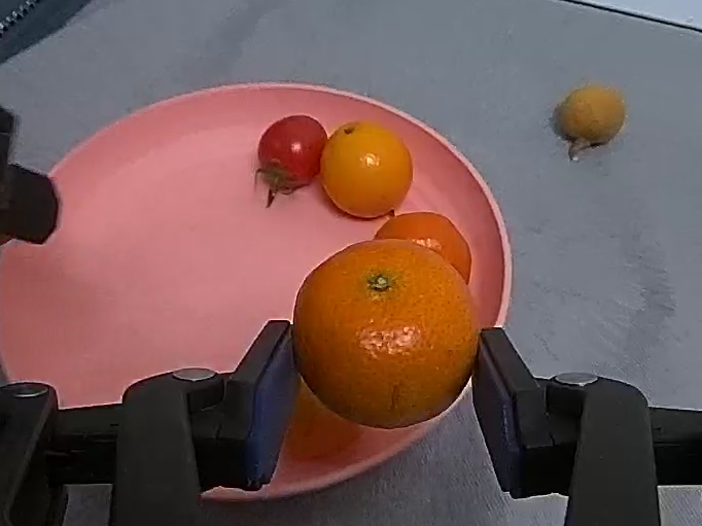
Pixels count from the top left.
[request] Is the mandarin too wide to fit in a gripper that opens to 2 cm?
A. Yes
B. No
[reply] A. Yes
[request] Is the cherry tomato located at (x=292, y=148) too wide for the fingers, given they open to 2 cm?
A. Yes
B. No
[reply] A. Yes
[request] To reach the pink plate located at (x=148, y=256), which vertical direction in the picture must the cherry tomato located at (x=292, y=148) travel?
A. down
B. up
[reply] A. down
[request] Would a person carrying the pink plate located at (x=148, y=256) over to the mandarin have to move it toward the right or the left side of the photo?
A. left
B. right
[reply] B. right
